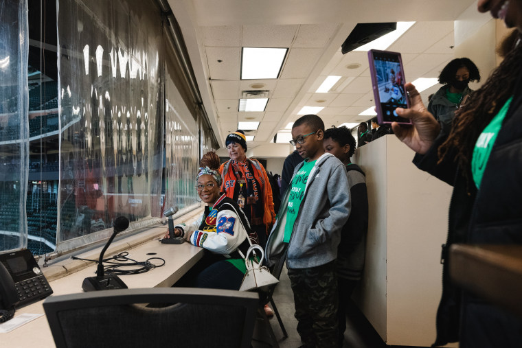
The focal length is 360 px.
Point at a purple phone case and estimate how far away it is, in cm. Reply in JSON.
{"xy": [376, 84], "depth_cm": 85.7}
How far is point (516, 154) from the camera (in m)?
0.566
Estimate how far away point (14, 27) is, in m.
1.031
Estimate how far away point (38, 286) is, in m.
1.010
